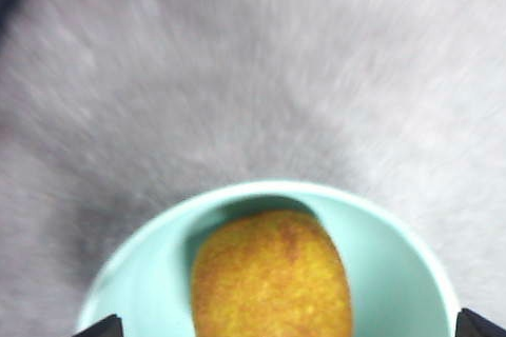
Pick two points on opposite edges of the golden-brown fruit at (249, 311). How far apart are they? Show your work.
Real span ~ 5.6 cm
Edge pixels: (193, 321), (350, 294)
Span in the image = sqrt((350 - 193)**2 + (321 - 294)**2) = 159 px
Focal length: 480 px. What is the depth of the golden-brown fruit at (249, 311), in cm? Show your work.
Distance = focal length * real span / span in the image = 480 * 5.6 / 159 = 16.9 cm
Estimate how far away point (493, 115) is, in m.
0.19
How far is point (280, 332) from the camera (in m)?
0.16
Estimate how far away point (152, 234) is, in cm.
14.9
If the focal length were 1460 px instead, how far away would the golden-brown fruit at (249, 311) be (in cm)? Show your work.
Distance = focal length * real span / span in the image = 1460 * 5.6 / 159 = 51.4 cm
